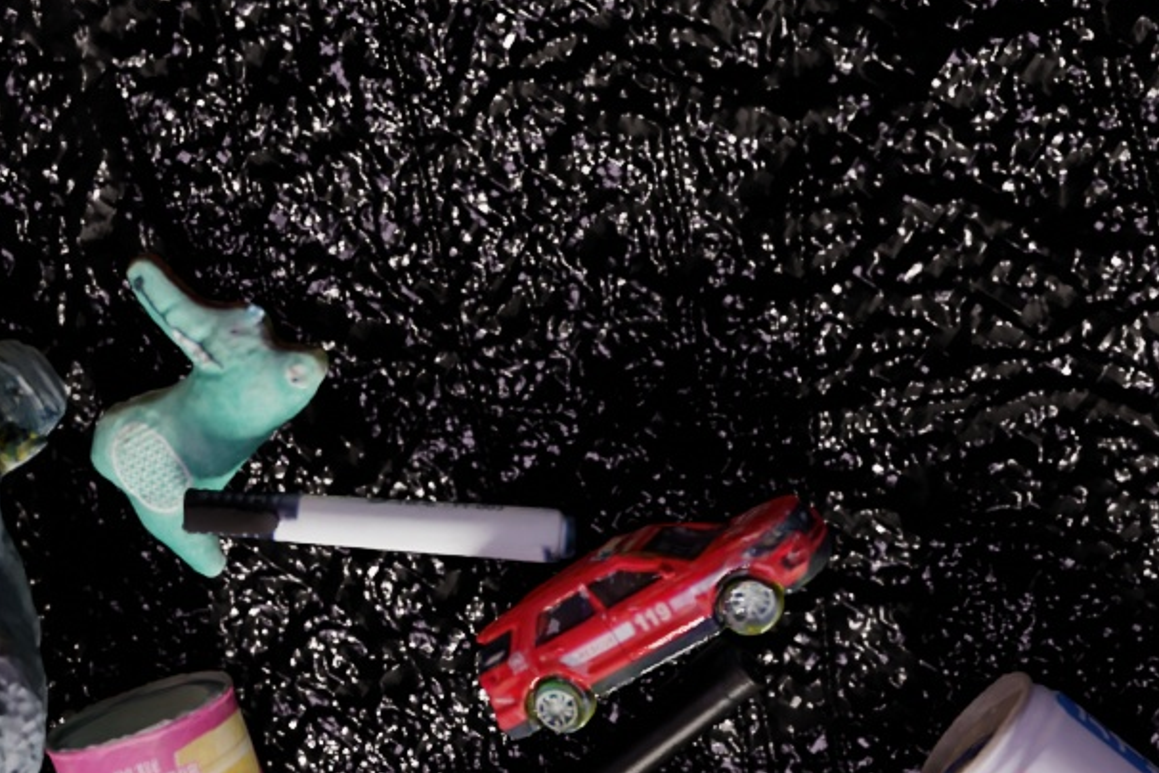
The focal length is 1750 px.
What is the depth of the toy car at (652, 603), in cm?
54.8
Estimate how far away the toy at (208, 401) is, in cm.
59.2
